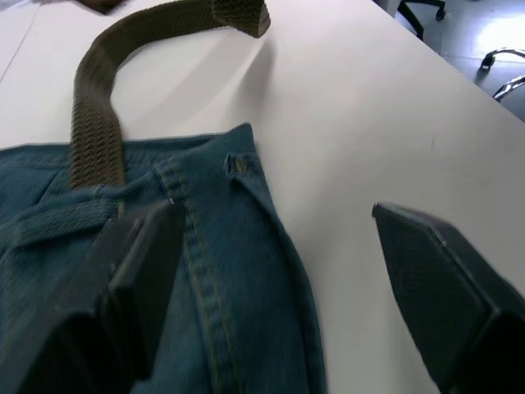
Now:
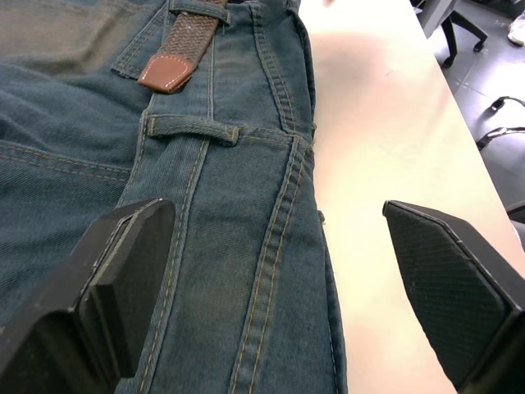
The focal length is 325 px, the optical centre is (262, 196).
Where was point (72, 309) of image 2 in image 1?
on the gripper
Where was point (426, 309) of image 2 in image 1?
on the gripper
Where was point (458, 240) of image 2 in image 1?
on the gripper
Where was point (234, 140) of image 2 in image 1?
moved
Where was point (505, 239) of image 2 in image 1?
out of view
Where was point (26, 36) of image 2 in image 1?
out of view
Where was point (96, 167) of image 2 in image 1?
out of view
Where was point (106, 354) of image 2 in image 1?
on the gripper
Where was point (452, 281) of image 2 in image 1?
on the gripper
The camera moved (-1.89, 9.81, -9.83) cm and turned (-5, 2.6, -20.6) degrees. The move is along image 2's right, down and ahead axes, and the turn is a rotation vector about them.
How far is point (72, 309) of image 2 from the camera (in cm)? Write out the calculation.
In image 1: it moves with the camera, so can't triangulate
Depth ≈ 5.2 cm
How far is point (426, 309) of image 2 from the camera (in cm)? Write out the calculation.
In image 1: it moves with the camera, so can't triangulate
Depth ≈ 7.8 cm
